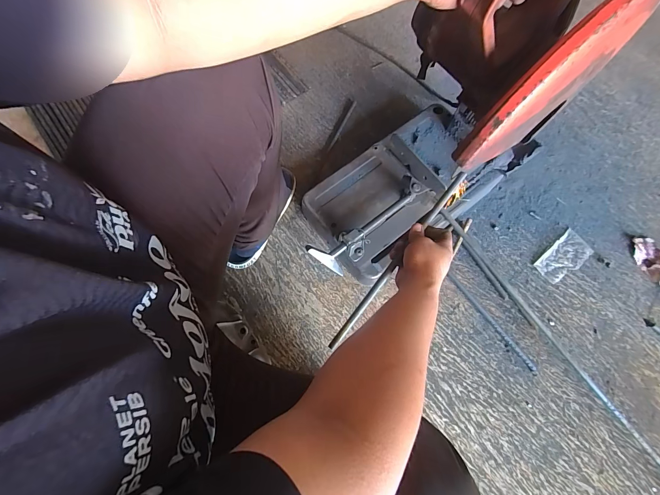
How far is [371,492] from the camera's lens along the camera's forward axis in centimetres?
18.6

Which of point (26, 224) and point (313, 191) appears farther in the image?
point (313, 191)

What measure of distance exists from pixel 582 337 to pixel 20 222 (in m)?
0.916

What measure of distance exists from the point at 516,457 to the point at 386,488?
0.612 m

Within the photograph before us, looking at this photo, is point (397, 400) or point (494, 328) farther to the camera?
point (494, 328)

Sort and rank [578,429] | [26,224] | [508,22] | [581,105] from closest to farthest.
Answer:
1. [26,224]
2. [508,22]
3. [578,429]
4. [581,105]

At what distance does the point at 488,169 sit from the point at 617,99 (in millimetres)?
525

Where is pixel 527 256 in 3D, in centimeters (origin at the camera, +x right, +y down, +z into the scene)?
(47.5, 2.1, 74.3)

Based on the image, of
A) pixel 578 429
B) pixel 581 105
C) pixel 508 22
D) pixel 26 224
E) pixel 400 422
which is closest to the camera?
pixel 26 224

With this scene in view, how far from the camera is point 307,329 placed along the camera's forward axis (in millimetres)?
691

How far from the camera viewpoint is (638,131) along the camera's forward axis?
83.9 centimetres

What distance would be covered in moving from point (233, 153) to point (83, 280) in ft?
0.771

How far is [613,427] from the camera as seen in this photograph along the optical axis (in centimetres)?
63.5

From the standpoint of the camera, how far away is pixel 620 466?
0.619 meters

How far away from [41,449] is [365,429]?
17.1 centimetres

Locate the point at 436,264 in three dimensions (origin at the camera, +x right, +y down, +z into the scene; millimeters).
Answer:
(138, 22, 400)

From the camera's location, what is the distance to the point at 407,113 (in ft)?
2.714

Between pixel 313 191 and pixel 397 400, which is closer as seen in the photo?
pixel 397 400

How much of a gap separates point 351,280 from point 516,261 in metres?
0.399

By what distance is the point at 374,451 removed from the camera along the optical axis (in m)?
0.201

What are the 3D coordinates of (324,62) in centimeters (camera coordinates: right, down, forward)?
(-1.7, -53.2, 89.0)

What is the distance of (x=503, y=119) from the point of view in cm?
32.7

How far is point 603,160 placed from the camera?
81.4 cm
